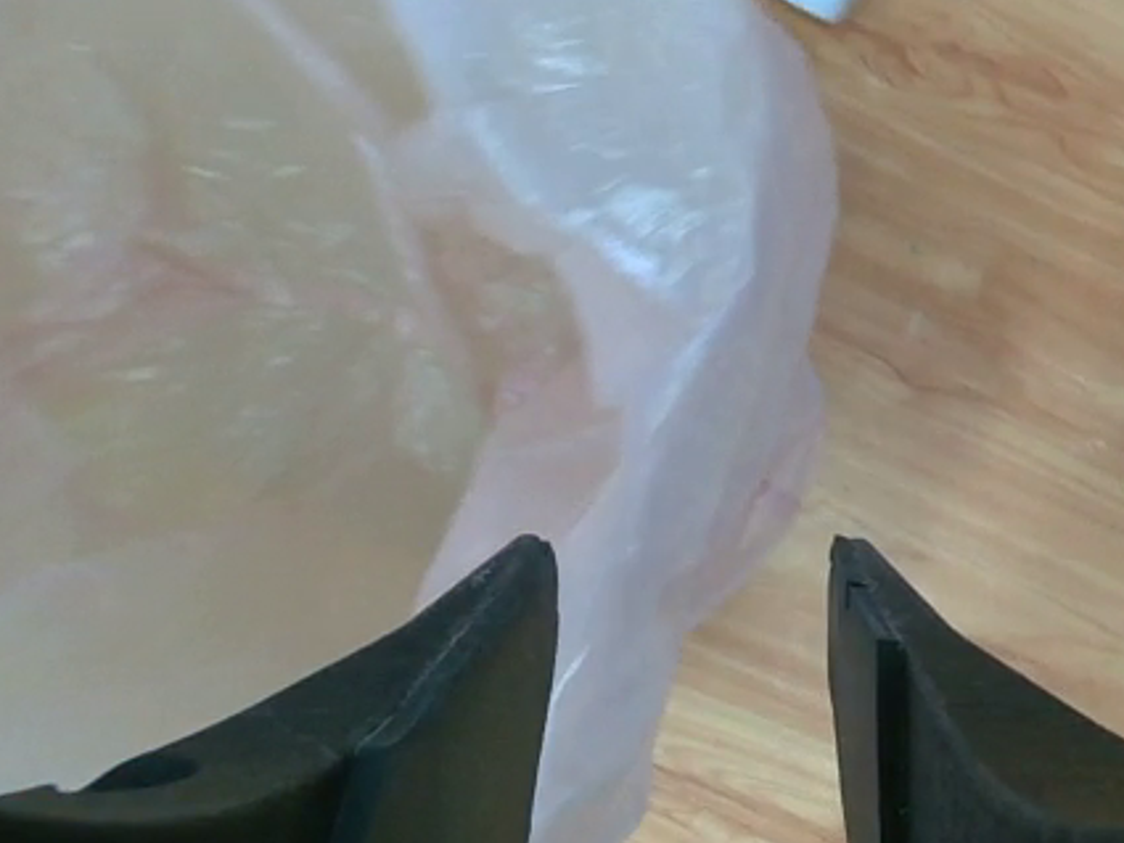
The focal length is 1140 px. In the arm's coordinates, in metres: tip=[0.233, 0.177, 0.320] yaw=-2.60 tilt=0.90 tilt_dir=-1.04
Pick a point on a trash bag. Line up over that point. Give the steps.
Trash bag: at (228, 144)
Spot straight below the gripper: (710, 488)
Error right in the image ≈ -0.145 m
Error up in the image ≈ 0.107 m
Image right, in the arm's axes = (cos(yaw), sin(yaw)) = (cos(-2.60), sin(-2.60)) = (-0.857, -0.516)
Image up, in the arm's axes = (-sin(yaw), cos(yaw)) = (0.516, -0.857)
Move = error right × image right + error up × image up = -0.145 × (-0.857, -0.516) + 0.107 × (0.516, -0.857) = (0.179, -0.017) m
New position = tip + move = (0.233, 0.177) + (0.179, -0.017) = (0.412, 0.160) m
Length of the move = √(0.179² + (-0.017)²) = 0.180 m
Lined up already (within 0.02 m)? 0.180 ≥ 0.02, so no
